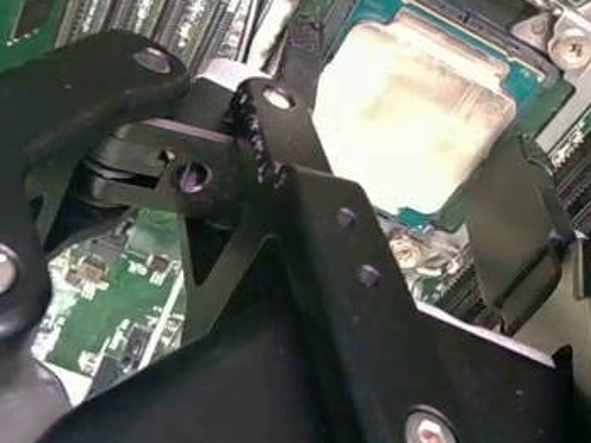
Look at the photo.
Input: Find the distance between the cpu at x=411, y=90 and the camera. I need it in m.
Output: 0.146
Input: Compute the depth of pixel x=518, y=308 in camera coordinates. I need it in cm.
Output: 11.9
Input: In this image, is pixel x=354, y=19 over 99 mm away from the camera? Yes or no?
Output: yes
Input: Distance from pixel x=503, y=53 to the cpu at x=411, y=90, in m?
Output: 0.022
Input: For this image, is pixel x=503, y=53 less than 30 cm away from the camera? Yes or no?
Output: yes
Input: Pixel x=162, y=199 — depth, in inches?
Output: 4.3
